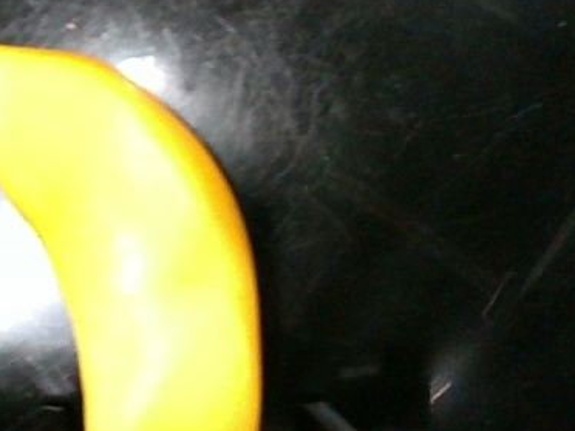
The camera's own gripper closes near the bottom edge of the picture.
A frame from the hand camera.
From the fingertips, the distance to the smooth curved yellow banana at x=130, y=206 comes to 81 millimeters.
